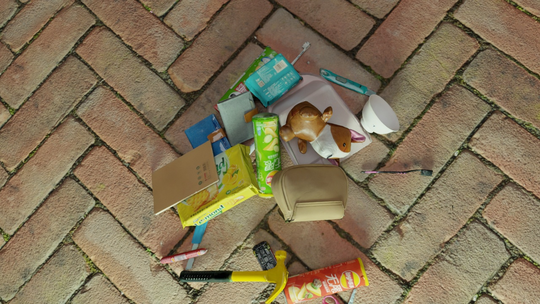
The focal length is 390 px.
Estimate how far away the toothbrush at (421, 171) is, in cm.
104.8
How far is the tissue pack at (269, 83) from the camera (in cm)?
105.2
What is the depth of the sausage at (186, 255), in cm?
106.5
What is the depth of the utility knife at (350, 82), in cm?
110.4
